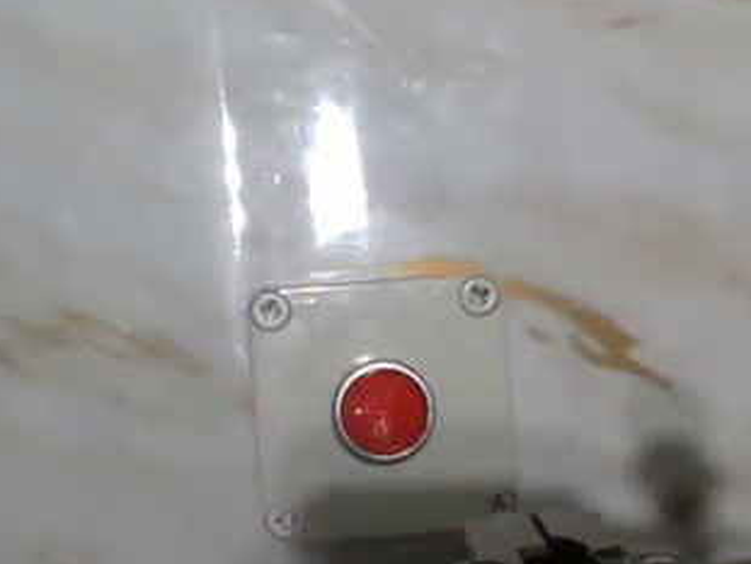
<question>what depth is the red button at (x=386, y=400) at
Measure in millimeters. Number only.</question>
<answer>304</answer>
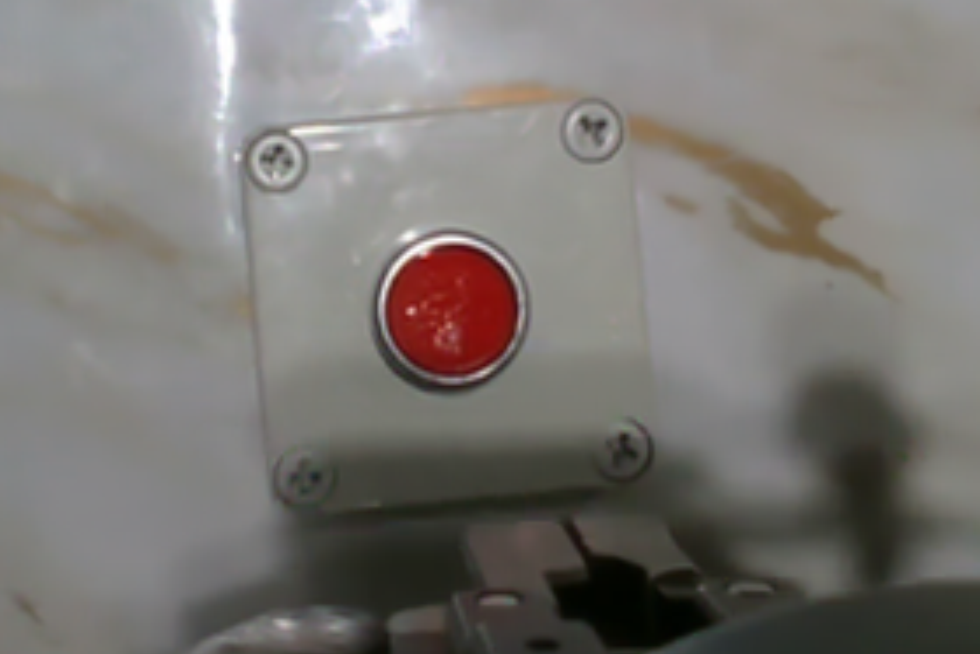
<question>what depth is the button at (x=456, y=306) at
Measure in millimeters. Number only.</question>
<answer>291</answer>
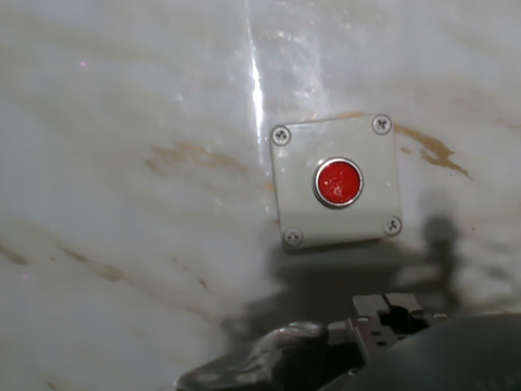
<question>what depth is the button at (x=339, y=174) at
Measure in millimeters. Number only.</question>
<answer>293</answer>
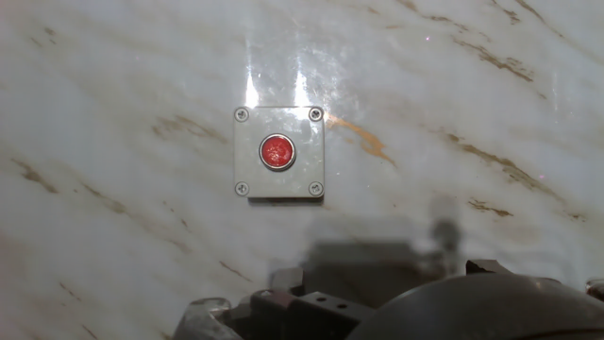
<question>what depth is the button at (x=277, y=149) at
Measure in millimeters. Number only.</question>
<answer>336</answer>
